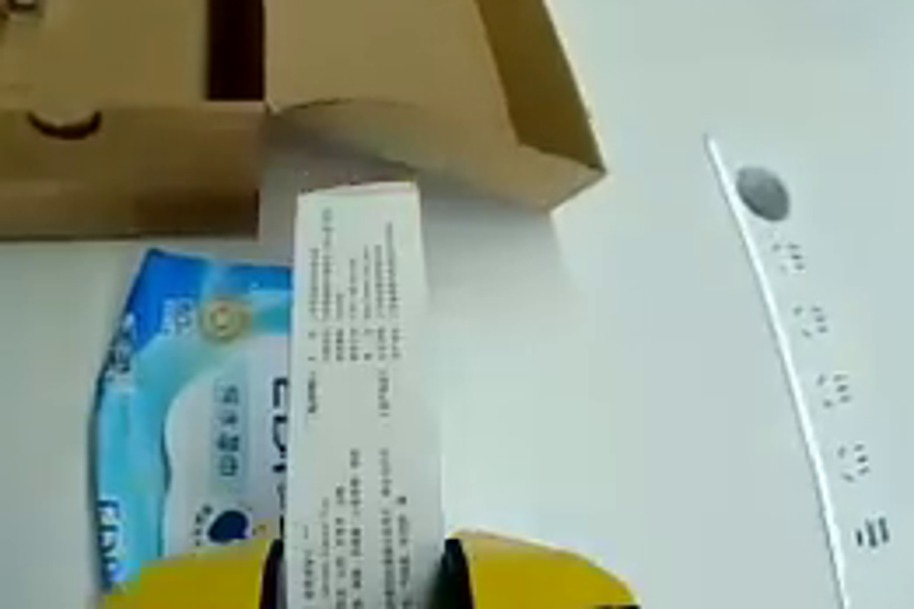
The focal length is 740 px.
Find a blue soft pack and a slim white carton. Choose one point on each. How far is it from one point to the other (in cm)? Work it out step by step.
Blue soft pack: pixel (197, 425), depth ≈ 24.7 cm
Slim white carton: pixel (365, 460), depth ≈ 12.3 cm
Difference in the image plane ≈ 6.7 cm
Depth difference = 24.7 - 12.3 = 12.4 cm
Distance = √(difference in the image plane² + depth difference²) = √(6.7² + 12.4²) = 14.1 cm
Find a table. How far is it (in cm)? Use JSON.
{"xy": [716, 442], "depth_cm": 31.0}
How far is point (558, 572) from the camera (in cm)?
9.2
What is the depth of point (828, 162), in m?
0.430
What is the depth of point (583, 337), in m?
0.332
